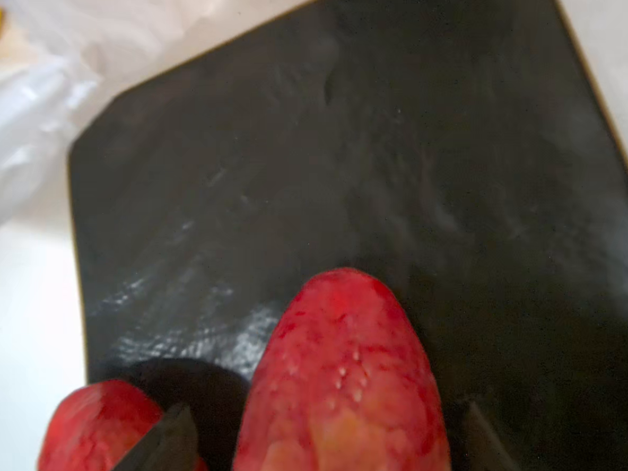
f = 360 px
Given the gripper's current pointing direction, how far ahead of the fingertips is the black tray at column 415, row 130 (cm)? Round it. 6 centimetres
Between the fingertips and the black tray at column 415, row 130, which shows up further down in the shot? The fingertips
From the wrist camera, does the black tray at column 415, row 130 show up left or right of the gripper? Right
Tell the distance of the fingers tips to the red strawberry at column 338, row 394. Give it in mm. 15 millimetres
